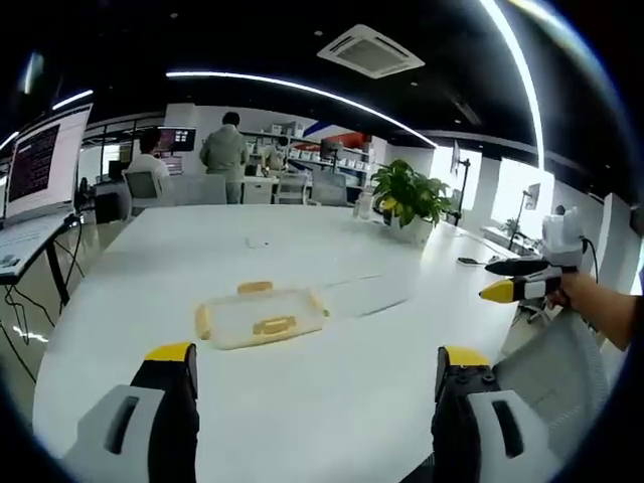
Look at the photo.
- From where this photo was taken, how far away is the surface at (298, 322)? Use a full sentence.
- The estimated depth of the surface at (298, 322) from the camera is 31 centimeters.
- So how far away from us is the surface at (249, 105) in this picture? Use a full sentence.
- The distance between the lens and the surface at (249, 105) is 445 centimeters.
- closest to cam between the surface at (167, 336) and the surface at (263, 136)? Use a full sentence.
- In this photo, of the surface at (167, 336) and the surface at (263, 136), the one closer to the camera is the surface at (167, 336).
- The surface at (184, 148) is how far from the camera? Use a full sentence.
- The camera is separated from the surface at (184, 148) by 283 centimeters.
